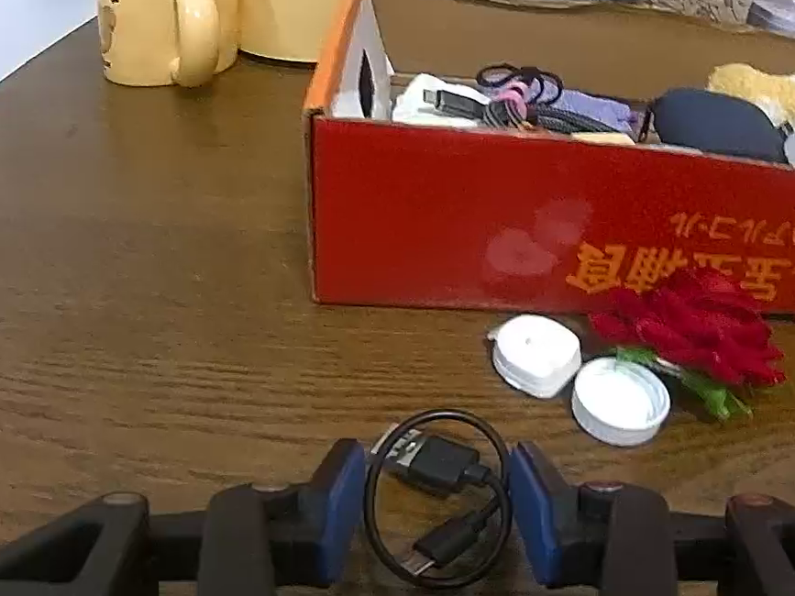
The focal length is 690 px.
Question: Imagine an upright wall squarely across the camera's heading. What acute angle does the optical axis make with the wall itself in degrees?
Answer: 52

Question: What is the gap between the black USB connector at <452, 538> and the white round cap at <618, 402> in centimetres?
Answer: 5.0

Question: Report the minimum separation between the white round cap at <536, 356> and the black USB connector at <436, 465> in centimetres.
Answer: 4.5

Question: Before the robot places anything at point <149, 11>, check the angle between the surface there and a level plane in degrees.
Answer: 90

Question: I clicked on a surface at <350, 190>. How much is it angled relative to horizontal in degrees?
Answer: 88

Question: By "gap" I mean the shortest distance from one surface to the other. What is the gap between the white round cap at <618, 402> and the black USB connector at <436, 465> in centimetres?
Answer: 4.3

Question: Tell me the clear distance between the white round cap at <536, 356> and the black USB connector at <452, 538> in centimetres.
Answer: 5.6

